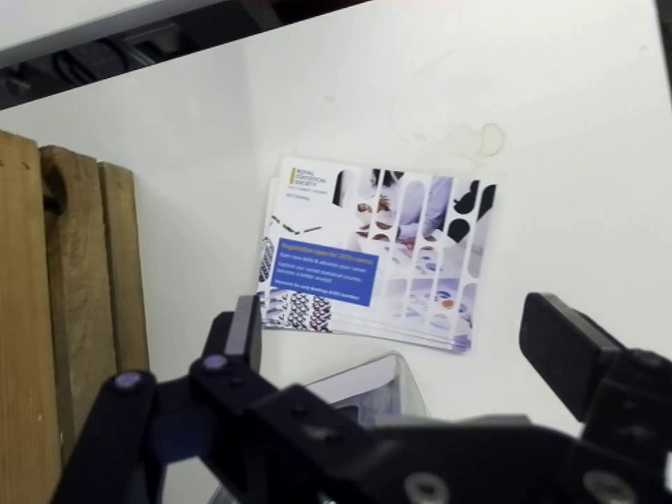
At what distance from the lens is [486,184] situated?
0.324 meters

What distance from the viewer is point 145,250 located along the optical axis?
38.0 cm

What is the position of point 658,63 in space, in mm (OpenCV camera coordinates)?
(192, -113, 306)

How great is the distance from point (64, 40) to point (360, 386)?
38.8 centimetres

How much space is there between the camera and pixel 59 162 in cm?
30.6

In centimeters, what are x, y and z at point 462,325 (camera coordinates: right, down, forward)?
(8.2, 4.9, 32.4)

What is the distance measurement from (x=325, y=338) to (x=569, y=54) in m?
0.244

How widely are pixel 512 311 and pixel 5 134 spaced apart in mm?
330

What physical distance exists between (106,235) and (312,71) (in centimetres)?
19.6

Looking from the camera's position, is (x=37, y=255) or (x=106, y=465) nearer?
(x=106, y=465)

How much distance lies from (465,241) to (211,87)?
0.741ft

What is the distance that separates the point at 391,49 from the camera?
13.43 inches

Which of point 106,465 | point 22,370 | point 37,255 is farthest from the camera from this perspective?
point 37,255

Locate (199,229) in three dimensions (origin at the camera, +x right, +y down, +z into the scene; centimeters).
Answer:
(-10.8, -1.7, 37.0)

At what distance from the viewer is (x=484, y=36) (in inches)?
12.90

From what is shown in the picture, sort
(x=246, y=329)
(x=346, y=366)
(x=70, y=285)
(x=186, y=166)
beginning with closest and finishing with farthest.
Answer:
(x=246, y=329)
(x=70, y=285)
(x=346, y=366)
(x=186, y=166)

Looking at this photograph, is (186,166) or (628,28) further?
(186,166)

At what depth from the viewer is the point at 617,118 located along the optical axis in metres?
0.310

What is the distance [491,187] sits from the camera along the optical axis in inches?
12.72

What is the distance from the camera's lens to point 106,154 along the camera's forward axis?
0.393m

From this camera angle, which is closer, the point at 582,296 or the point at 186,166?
the point at 582,296

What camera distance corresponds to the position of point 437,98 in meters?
0.333

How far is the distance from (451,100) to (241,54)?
0.163 metres
